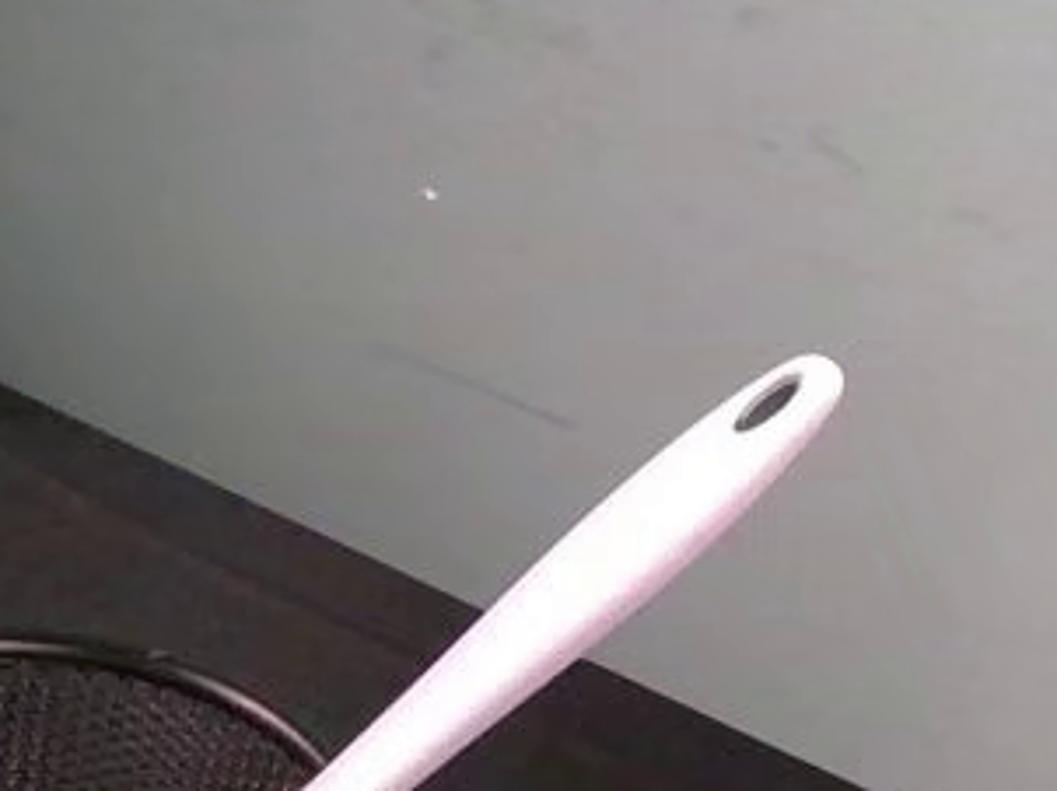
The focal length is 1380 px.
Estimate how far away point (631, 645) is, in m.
0.797
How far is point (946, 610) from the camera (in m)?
0.732
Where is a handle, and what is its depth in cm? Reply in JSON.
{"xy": [712, 474], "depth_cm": 17.3}
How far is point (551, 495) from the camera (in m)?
0.778
